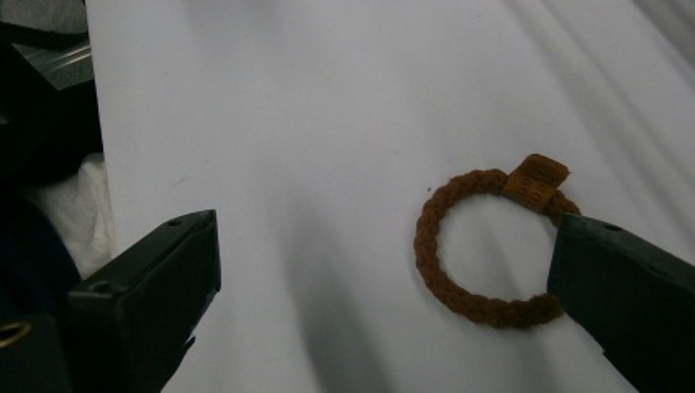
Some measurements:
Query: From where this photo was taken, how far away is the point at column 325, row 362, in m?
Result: 0.117 meters
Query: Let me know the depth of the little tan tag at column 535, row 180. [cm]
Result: 11.5 centimeters
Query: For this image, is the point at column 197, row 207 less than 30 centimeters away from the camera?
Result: yes
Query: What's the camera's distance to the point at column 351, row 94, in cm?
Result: 14.7 centimeters
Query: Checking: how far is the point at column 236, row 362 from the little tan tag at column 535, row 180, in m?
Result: 0.117 meters
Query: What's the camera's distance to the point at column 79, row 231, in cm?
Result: 27.2 centimeters
